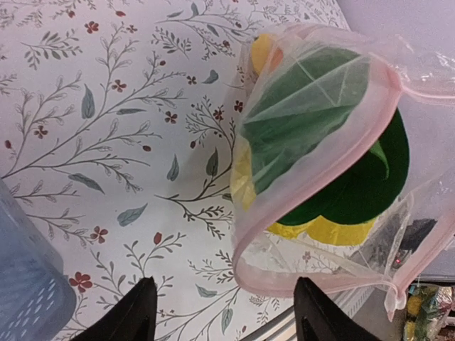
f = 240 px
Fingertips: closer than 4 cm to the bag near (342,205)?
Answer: No
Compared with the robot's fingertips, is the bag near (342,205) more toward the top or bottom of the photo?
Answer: Top
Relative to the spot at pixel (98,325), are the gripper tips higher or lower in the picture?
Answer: Higher
